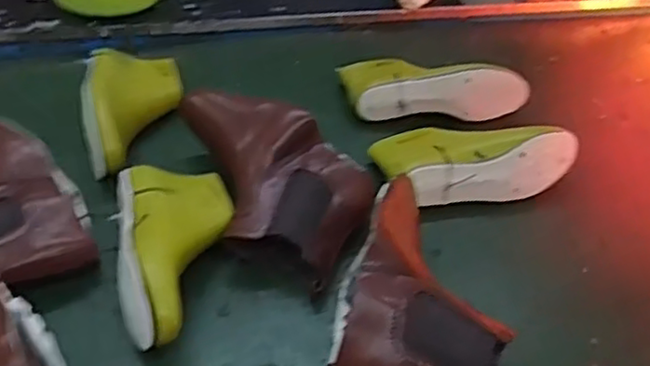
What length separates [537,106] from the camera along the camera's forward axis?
3.463 ft

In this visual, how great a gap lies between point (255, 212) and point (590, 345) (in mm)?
362

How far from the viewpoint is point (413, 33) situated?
1.107 m

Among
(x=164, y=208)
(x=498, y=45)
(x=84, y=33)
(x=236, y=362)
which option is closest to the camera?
(x=236, y=362)

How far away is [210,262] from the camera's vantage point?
70.2 centimetres

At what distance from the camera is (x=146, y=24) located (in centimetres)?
100.2

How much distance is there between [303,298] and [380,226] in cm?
12.3

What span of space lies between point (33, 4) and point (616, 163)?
0.893 m

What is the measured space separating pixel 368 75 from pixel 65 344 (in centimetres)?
53.0

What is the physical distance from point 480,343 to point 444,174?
0.789ft

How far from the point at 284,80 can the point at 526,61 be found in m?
0.388

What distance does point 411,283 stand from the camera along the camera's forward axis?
0.571 meters

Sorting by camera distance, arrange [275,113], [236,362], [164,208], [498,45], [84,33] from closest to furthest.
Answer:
[236,362] < [164,208] < [275,113] < [84,33] < [498,45]

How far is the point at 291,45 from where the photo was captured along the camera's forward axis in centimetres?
107.8

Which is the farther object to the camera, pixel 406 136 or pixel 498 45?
pixel 498 45

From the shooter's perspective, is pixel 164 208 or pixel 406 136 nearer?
pixel 164 208

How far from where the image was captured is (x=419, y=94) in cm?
87.4

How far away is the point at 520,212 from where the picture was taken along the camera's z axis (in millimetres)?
790

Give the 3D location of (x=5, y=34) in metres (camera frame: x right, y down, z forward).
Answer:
(-0.439, -0.202, 0.956)

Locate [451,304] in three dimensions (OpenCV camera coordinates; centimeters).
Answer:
(11.2, 10.7, 57.8)

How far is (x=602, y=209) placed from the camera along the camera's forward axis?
1.012 meters

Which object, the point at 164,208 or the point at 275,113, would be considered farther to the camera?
the point at 275,113

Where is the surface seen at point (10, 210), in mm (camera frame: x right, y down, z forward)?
(-300, 27, 656)
